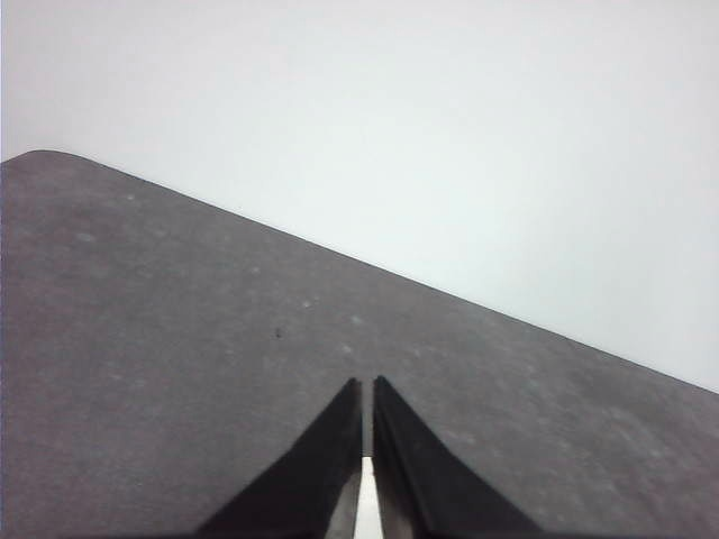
Range to the surface at column 390, row 522?

Around 0.094 m

Which object, the surface at column 69, row 147 or the surface at column 329, row 425, has more distance to the camera?

The surface at column 69, row 147

Depth of the surface at column 24, row 234 from the viewer?

Around 0.483 m

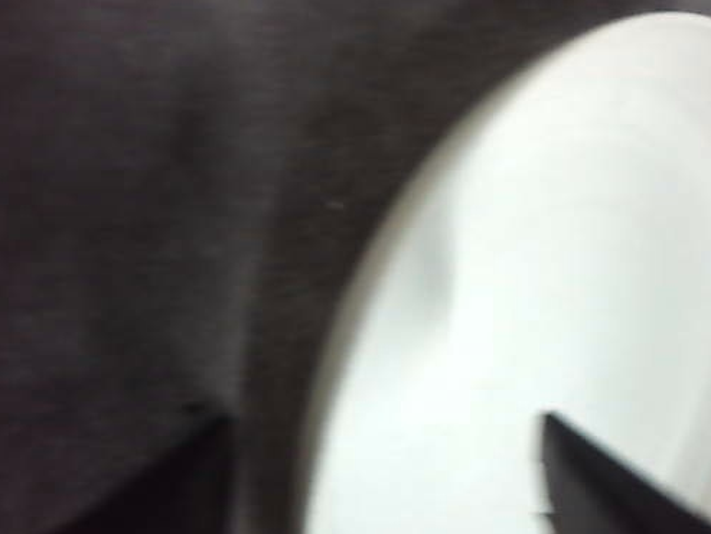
Range to the surface at column 651, row 136?

Around 0.172 m

Which object, the surface at column 677, row 51 or the surface at column 93, row 365, has more distance to the camera?

The surface at column 677, row 51

Depth of the surface at column 156, row 114 from the viewer?

Around 0.111 m

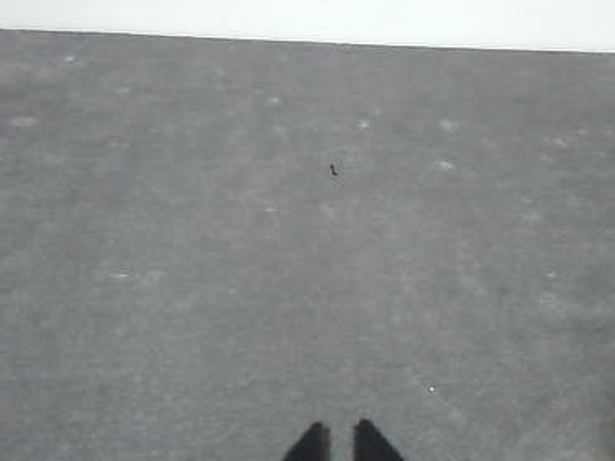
Range to the surface at column 215, row 424?

Around 0.286 m

Which object, the surface at column 601, row 192 or the surface at column 499, row 131, has more distance to the camera?

The surface at column 499, row 131

Depth of the surface at column 506, row 412 from the viewer?

Around 0.296 m

